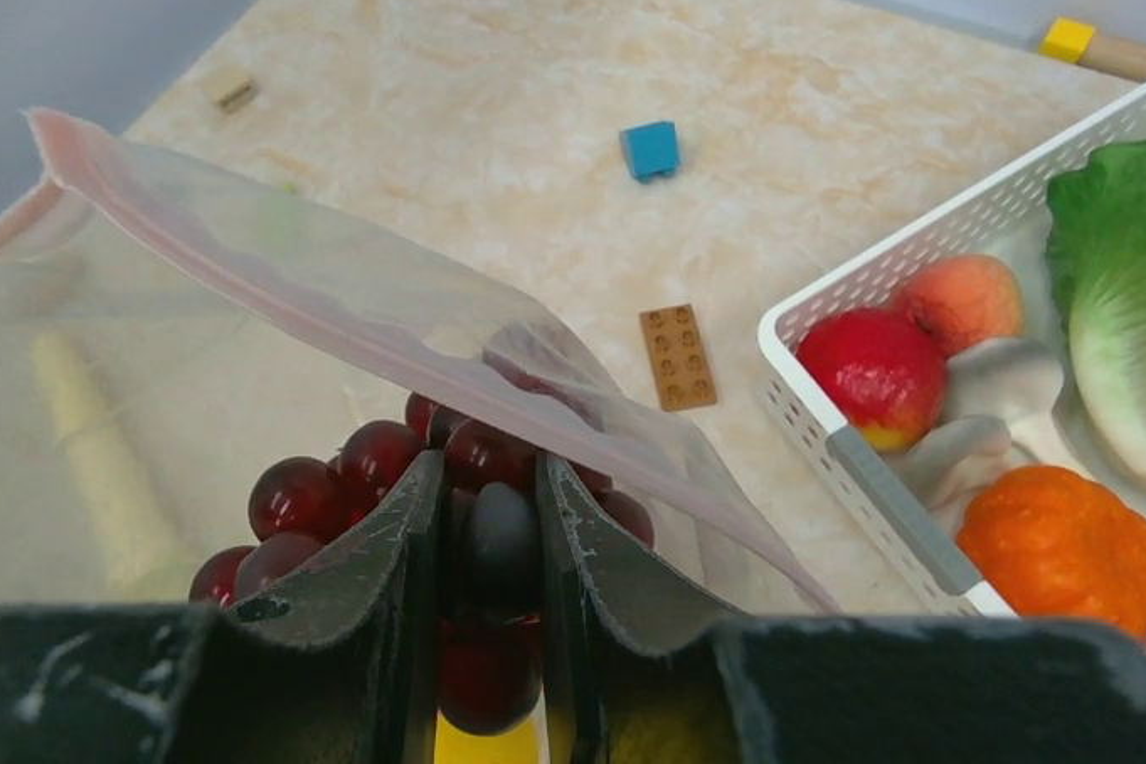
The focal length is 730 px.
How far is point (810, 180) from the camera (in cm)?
48.0
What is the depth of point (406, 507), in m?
0.11
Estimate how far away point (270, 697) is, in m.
0.04
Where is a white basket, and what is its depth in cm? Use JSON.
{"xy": [992, 221], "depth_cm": 40.8}
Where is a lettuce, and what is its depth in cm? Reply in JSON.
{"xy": [1135, 251], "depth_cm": 34.0}
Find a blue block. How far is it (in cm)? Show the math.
Position in the image: (648, 142)
Edges: (644, 125), (657, 177)
Span in pixels = √((657 - 644)² + (177 - 125)²) = 54 px
Physical span ≈ 3.5 cm
Distance from the camera = focal length · physical span / span in pixels = 730 · 3.5 / 54 = 47.3 cm
